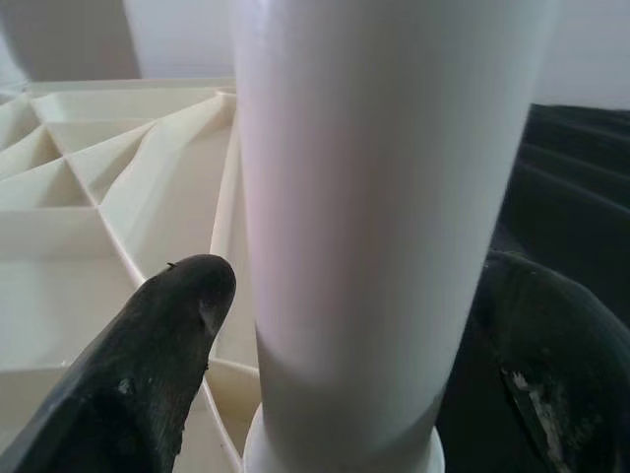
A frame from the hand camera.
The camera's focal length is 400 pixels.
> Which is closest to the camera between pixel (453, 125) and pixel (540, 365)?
pixel (453, 125)
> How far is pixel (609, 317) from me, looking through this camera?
approximately 6.3 centimetres
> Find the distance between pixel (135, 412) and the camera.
approximately 5.8 centimetres
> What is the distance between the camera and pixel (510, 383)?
approximately 7.2 centimetres
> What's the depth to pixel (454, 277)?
approximately 5.7 centimetres
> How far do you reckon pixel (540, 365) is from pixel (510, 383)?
approximately 0.7 centimetres
